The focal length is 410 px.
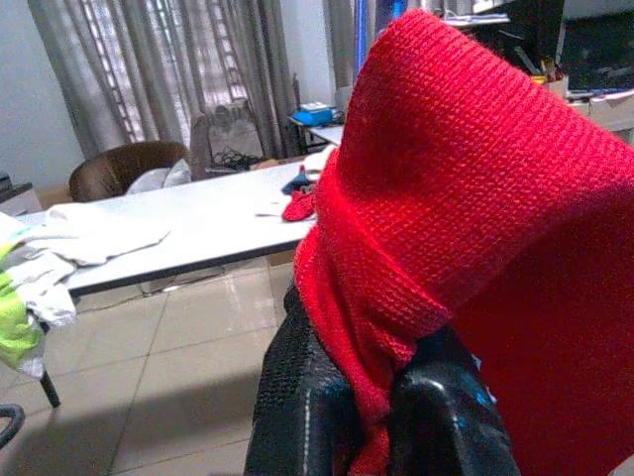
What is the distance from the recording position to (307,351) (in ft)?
0.204

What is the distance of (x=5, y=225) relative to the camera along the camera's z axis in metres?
0.855

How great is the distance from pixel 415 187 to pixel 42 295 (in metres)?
0.774

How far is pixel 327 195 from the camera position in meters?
0.066

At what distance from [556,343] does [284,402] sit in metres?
0.059

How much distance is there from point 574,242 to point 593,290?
1.2 cm

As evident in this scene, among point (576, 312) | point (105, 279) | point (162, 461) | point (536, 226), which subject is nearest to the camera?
point (536, 226)

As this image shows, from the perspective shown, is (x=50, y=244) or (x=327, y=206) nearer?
(x=327, y=206)

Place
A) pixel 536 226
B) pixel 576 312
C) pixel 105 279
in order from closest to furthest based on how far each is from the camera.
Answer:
pixel 536 226, pixel 576 312, pixel 105 279

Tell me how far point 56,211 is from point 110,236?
10.5 centimetres

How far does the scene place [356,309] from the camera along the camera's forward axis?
2.30 inches

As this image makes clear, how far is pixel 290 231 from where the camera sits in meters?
0.788

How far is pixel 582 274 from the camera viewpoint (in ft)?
0.233

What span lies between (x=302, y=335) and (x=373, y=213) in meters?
0.023

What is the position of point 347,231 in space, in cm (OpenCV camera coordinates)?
(0.4, -0.1, 6.1)

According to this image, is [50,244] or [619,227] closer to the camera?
[619,227]

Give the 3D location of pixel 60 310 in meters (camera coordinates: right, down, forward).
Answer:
(-0.428, 0.123, 0.657)

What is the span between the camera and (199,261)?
0.720 metres

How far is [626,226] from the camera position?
6.3 cm

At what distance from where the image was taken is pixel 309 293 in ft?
0.217

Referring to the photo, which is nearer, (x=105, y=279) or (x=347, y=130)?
(x=347, y=130)

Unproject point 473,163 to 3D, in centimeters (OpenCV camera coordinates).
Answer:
(2.1, -1.0, 5.5)

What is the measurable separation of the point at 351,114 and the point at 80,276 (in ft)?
2.636
